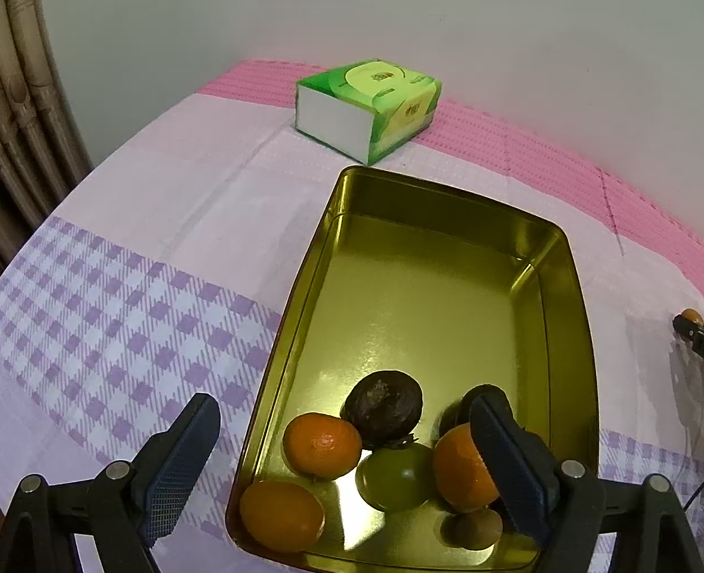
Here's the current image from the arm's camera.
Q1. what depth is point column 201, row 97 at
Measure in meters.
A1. 0.372

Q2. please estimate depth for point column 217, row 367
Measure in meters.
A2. 0.186

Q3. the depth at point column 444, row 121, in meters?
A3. 0.388

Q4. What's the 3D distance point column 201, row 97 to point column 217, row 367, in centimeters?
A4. 36.5

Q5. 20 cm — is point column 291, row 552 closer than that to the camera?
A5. Yes

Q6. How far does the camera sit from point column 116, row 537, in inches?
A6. 1.6

